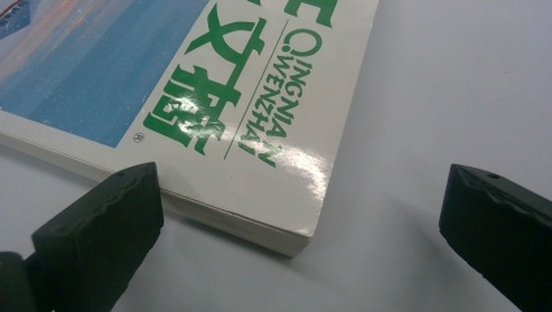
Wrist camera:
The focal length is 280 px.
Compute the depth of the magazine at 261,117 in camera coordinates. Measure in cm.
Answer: Approx. 9.8 centimetres.
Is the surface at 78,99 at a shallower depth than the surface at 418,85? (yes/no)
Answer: Yes.
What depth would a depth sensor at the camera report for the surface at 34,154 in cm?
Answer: Approx. 11.2 centimetres.
